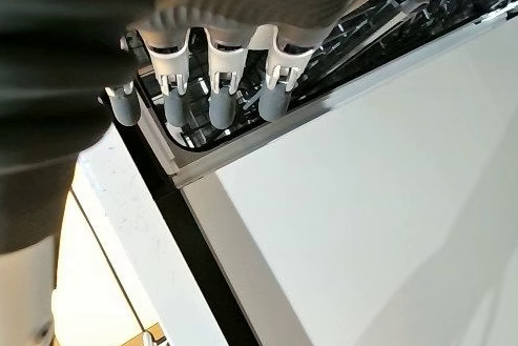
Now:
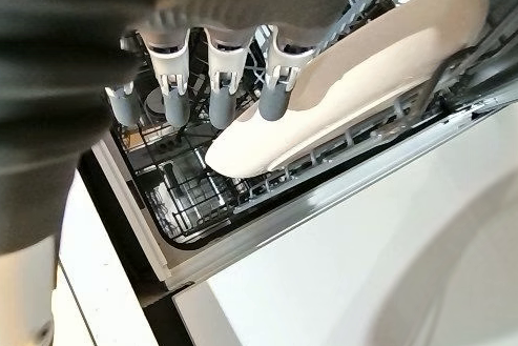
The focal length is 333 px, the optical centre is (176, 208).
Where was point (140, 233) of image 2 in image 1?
[148, 134]
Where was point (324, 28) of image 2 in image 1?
on the gripper
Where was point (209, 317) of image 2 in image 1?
[217, 206]
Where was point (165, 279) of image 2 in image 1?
[173, 173]
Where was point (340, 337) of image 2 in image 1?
[349, 230]
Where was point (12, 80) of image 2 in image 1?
on the gripper
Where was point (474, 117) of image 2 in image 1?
[510, 17]
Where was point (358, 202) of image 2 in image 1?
[378, 97]
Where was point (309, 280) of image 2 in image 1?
[320, 175]
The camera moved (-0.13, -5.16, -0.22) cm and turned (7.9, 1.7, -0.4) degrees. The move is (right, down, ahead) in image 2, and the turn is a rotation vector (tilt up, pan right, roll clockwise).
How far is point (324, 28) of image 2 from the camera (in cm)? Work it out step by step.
Match in image 1: it moves with the camera, so can't triangulate
Depth ≈ 8.5 cm
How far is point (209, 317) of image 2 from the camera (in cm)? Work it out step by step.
Match in image 1: (217, 206)
Lens distortion: small
Without the rotation = (217, 206) rotated by (-7.9, -1.7, 0.4) degrees = (207, 252)
Shift in y = 252 - 317 = -65 px
Pixels from centre = 252 - 208 = 44 px
Depth = (focal length · move down - pixels from centre · move ahead) / shift = (333 · (-5.16) - 44 · (-0.22)) / (-65) = (-1718.28 - (-9.68)) / (-65) = -1708.6 / (-65) = 26.3 cm
